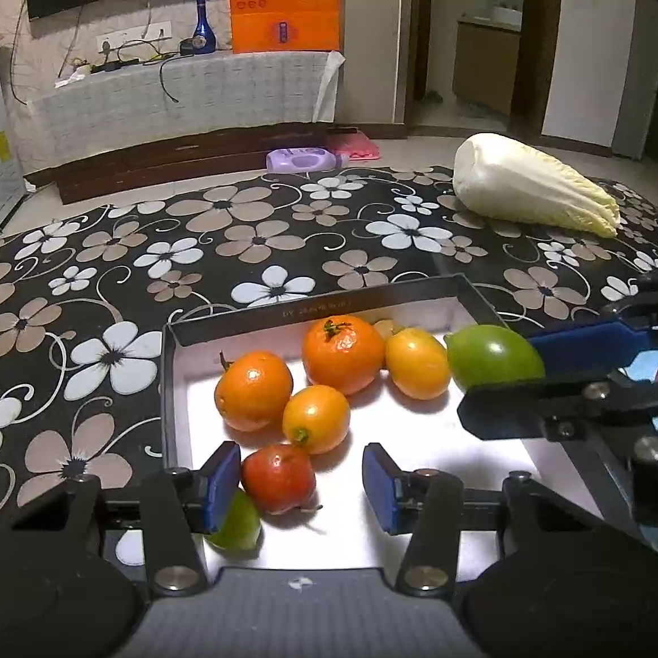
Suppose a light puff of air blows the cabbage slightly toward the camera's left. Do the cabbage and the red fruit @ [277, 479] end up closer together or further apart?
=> closer together
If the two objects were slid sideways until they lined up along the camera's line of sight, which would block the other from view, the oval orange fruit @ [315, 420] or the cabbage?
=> the oval orange fruit
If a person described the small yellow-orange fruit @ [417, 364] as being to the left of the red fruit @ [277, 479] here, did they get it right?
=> no
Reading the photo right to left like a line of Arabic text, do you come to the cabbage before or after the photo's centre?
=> before
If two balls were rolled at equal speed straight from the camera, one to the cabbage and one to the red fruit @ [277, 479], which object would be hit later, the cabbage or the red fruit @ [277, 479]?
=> the cabbage
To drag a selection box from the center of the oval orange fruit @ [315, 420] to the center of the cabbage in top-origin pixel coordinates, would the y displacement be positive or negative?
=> negative
